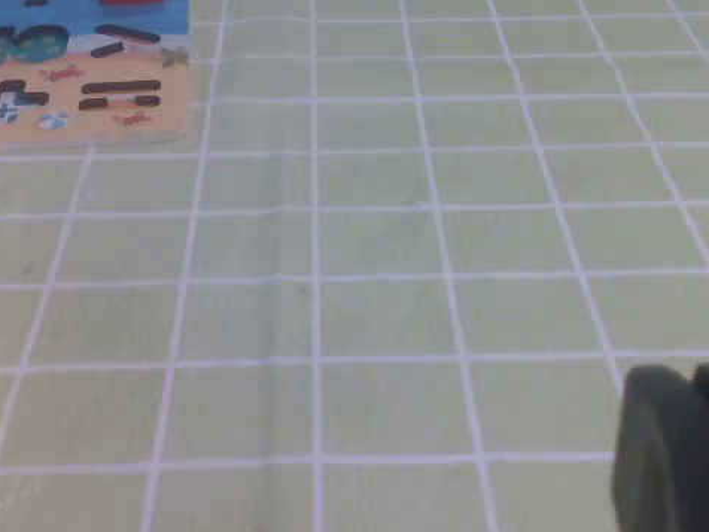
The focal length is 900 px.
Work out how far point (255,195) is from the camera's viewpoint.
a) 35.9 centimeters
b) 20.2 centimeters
a)
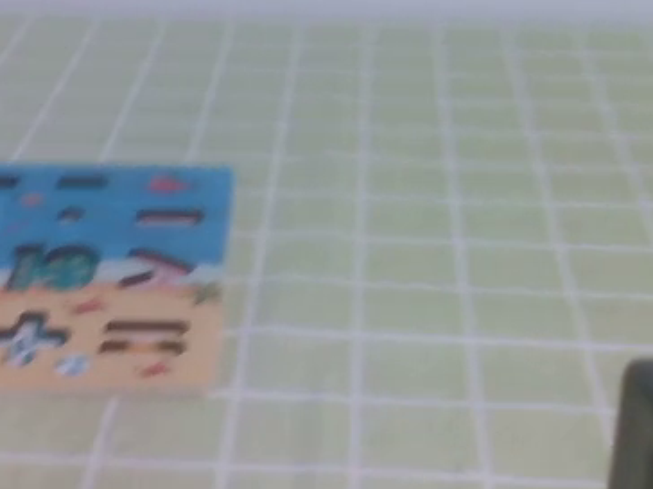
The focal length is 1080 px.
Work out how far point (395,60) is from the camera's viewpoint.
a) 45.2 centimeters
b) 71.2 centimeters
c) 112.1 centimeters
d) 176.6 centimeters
b)
